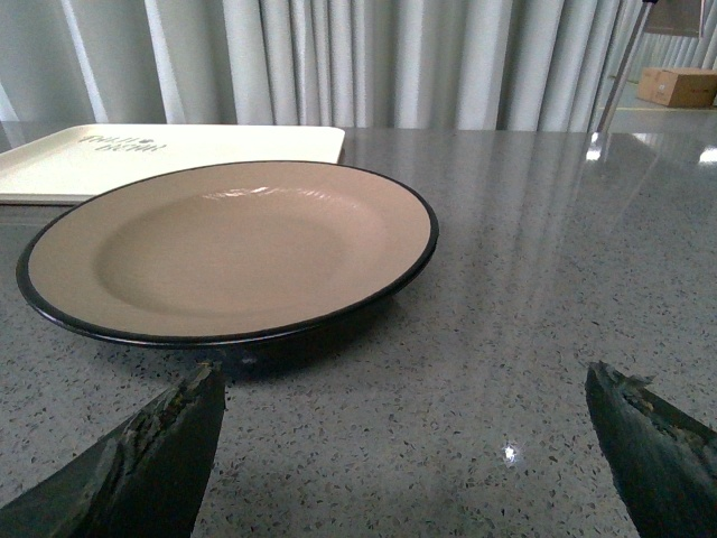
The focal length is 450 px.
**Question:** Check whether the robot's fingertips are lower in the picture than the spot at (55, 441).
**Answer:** No.

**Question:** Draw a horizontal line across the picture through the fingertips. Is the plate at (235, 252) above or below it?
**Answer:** In the picture, the plate at (235, 252) is above the fingertips.

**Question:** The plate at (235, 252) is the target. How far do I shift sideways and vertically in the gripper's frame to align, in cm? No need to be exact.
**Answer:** Move 9 cm left and 7 cm down.

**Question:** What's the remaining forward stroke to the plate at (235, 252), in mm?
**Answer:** Around 186 mm forward.

